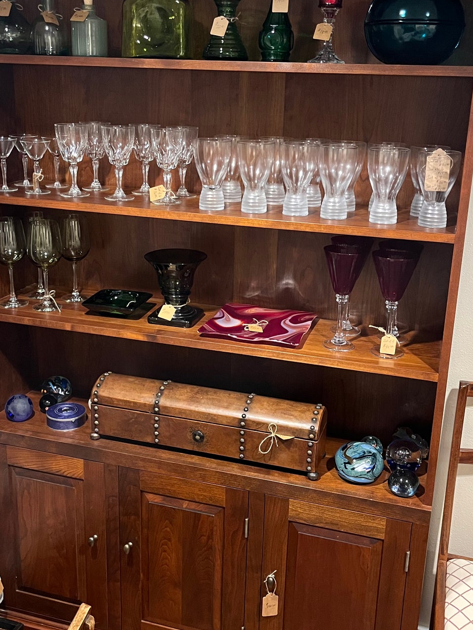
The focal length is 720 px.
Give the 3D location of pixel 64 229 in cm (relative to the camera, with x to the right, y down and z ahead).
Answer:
(-51, -25, 212)

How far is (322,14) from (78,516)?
1556 millimetres

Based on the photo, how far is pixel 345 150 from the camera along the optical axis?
1734mm

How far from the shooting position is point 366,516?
1.88 metres

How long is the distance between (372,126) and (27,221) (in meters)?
1.05

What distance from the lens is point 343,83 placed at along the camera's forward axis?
6.15 feet

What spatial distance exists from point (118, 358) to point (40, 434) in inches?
13.5

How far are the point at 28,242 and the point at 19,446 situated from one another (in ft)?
1.98

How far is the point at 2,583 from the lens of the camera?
227 cm

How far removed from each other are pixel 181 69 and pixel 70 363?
3.40 ft

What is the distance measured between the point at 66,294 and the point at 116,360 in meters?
0.26

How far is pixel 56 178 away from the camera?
216 cm

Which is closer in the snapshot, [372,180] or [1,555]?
[372,180]

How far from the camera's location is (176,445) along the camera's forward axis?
6.61ft

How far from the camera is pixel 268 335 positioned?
1915 millimetres

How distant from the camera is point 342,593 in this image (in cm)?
196

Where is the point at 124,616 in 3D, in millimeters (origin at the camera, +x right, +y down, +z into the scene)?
(-338, 910, 2202)

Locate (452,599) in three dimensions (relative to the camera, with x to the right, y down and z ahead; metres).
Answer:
(0.56, 0.74, 1.91)

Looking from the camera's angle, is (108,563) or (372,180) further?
(108,563)

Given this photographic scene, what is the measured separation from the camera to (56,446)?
2.09 metres
